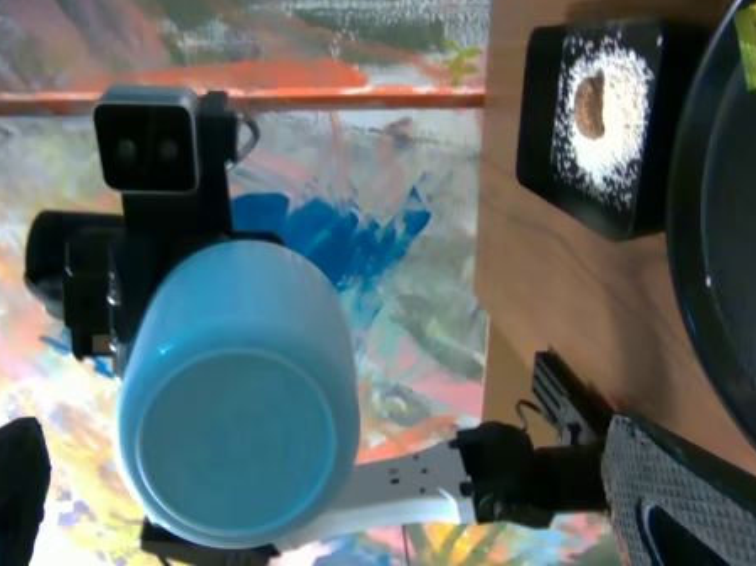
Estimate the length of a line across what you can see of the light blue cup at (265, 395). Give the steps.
Physical size: about 5.7 cm
Edge pixels: (122, 390), (356, 399)
Apparent size = sqrt((356 - 122)^2 + (399 - 390)^2) = 234 px
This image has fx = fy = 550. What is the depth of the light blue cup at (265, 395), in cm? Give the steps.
Depth = focal length * physical size / apparent size = 550 * 5.7 / 234 = 13.4 cm
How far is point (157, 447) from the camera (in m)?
0.131
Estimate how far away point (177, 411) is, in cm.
13.1
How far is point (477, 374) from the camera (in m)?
1.149
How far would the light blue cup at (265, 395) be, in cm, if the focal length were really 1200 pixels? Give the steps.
Depth = focal length * physical size / apparent size = 1200 * 5.7 / 234 = 29.2 cm
